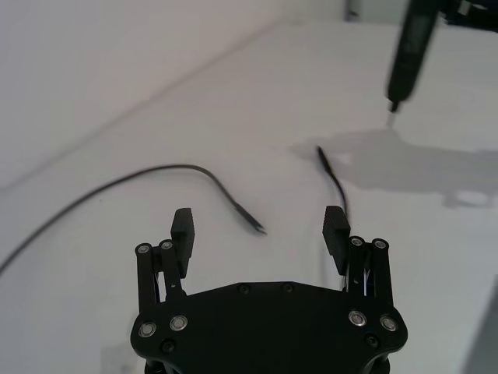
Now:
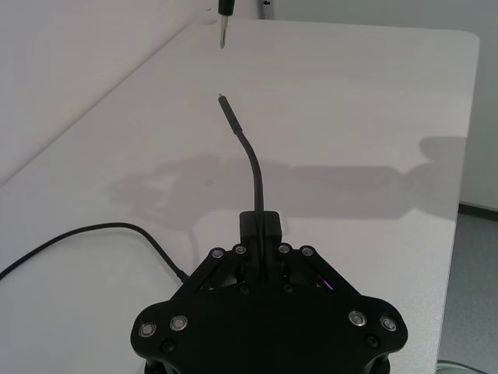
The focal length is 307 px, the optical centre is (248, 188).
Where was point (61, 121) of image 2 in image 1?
[157, 92]
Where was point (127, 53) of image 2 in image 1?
[219, 44]
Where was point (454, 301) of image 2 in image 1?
out of view
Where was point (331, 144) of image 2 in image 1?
[399, 130]
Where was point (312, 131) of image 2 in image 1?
[381, 118]
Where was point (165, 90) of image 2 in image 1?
[248, 76]
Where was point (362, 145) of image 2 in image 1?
[432, 134]
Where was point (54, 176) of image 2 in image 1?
[146, 131]
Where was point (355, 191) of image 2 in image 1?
[418, 171]
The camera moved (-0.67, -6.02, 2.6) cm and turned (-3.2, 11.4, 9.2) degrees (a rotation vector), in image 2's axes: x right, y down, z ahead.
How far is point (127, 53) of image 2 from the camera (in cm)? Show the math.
Same point in image 1: (219, 44)
Lens distortion: small
Corrected for the turn = (219, 44) rotated by (3.2, -11.4, -9.2) degrees = (127, 27)
Disparity in y = 27 - 53 = -26 px
Pixels from centre = 27 - 188 = -161 px
Depth = (focal length * move down - pixels from centre * move ahead) / disparity = (307 * (-6.02) - (-161) * 2.6) / (-26) = (-1848.14 - (-418.6)) / (-26) = -1429.54 / (-26) = 55.0 cm
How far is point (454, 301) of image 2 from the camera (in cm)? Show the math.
Same point in image 1: out of view, so can't triangulate
Estimated depth: about 101.0 cm
